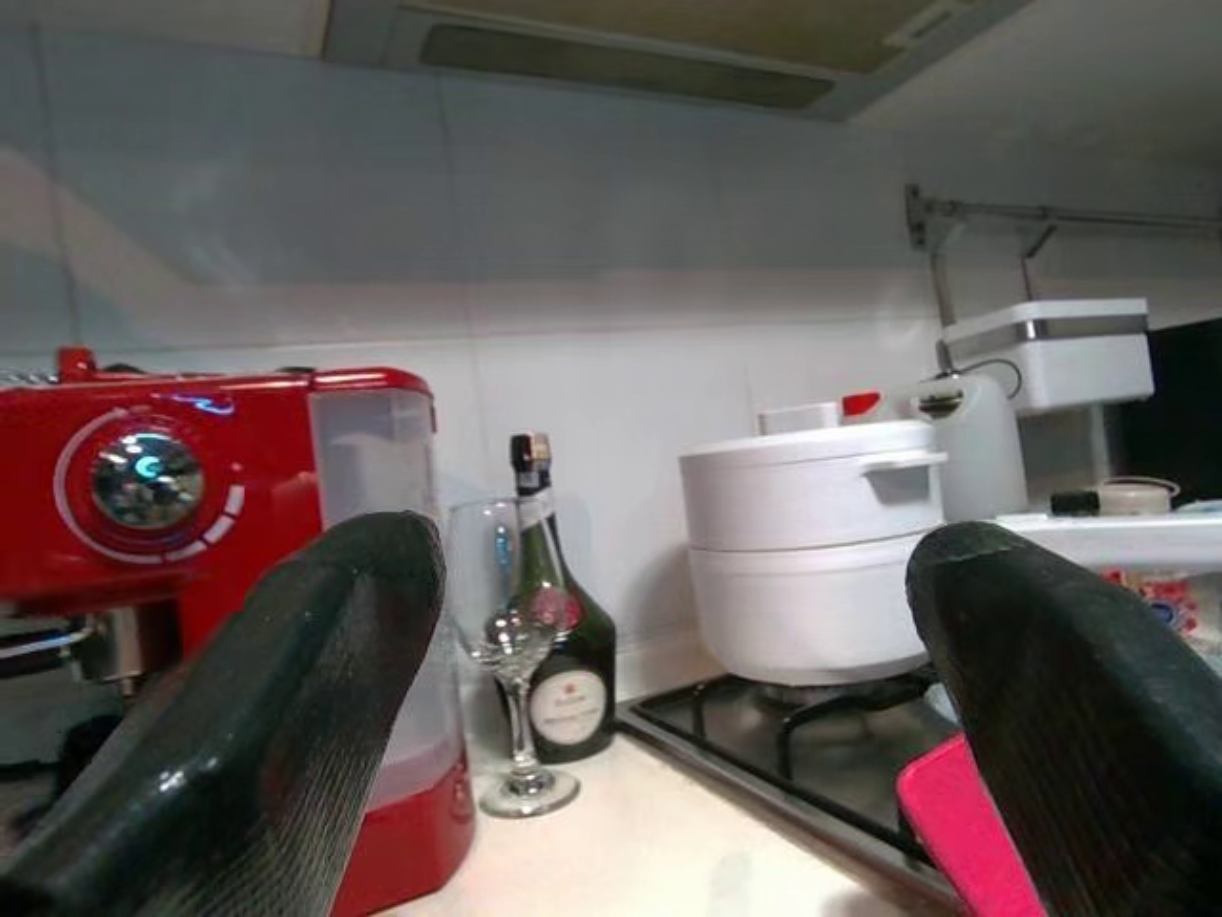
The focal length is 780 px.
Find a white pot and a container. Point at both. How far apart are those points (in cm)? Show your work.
White pot: at (816, 616), depth ≈ 51.6 cm
Container: at (1066, 352), depth ≈ 86.0 cm
Offset across the image ≈ 43.1 cm
Depth offset = 86.0 - 51.6 = 34.4 cm
Straight-line distance = sqrt(offset across the image^2 + depth offset^2) = sqrt(43.1^2 + 34.4^2) = 55.1 cm
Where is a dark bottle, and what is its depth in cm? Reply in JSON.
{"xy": [575, 679], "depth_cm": 56.4}
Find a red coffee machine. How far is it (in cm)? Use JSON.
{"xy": [159, 488], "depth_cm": 35.9}
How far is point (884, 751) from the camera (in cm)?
46.4
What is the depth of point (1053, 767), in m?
0.071
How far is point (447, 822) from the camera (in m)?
0.424
